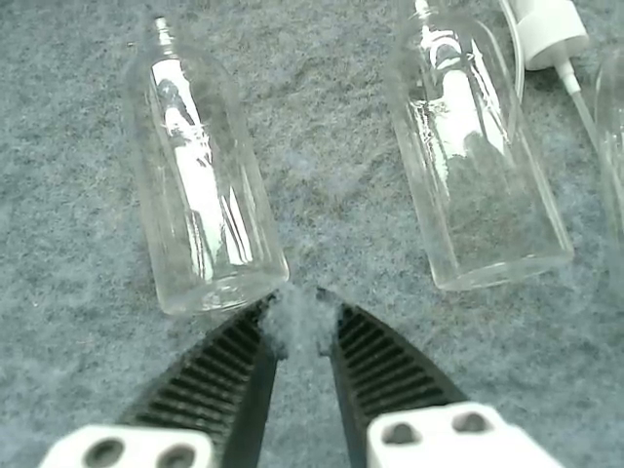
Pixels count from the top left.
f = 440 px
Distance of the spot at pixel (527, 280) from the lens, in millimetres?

158 millimetres.

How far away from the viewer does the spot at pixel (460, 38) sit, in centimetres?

15.5 centimetres or so.

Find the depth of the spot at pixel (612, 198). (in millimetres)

Roughly 164 millimetres.

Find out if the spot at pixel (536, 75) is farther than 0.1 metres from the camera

yes

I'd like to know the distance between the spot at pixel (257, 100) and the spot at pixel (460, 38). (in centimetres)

Close to 8.4 centimetres.

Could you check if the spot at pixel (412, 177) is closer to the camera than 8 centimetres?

no

